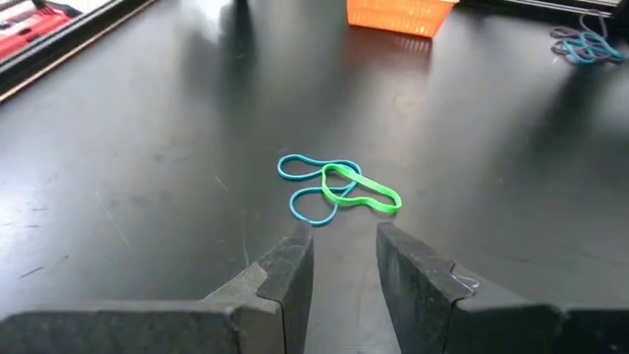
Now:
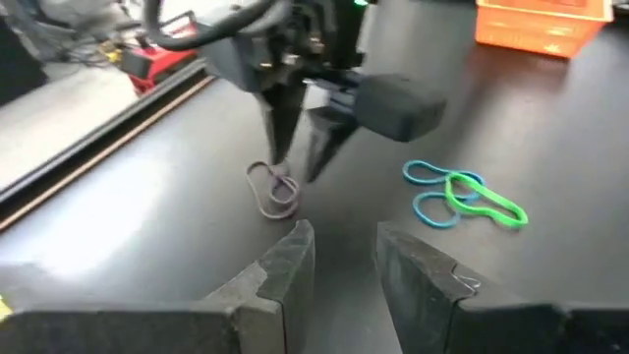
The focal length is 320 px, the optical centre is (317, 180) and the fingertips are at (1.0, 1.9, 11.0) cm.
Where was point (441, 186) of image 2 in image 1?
[318, 179]
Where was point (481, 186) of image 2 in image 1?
[357, 174]
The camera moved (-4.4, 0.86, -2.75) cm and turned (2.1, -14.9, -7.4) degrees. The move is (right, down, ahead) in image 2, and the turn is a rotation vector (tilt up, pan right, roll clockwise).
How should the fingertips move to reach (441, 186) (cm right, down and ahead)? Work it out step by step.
Same point in image 1: (318, 179)
Lens distortion: small
Without the rotation = (318, 179) rotated by (-2.1, 14.9, 7.4) degrees = (402, 197)
Parallax in x = 402 - 441 = -39 px
Pixels from centre = 402 - 317 = 85 px
Depth = (focal length * move right - pixels from centre * move ahead) / parallax = (320 * (-4.4) - 85 * (-2.75)) / (-39) = (-1408 - (-233.75)) / (-39) = -1174.25 / (-39) = 30.1 cm
Right of the camera: about 11.8 cm
Down from the camera: about 0.6 cm
Offset = (right, down, depth) - fingertips = (11.8, 0.6, 30.1) - (1.0, 1.9, 11.0) = (10.8, -1.3, 19.1) cm
Between the fingers? no
